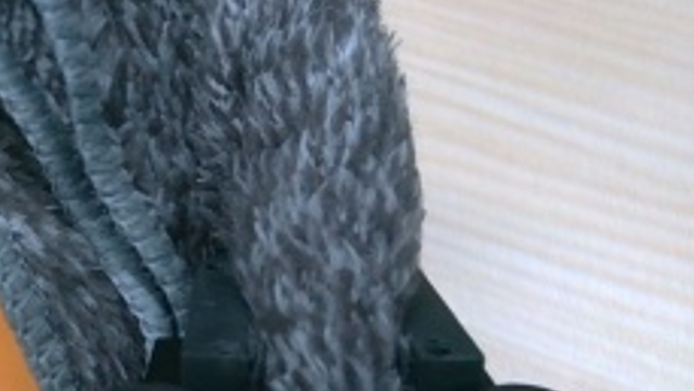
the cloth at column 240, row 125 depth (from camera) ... 90 mm
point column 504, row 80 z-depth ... 265 mm
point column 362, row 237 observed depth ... 81 mm
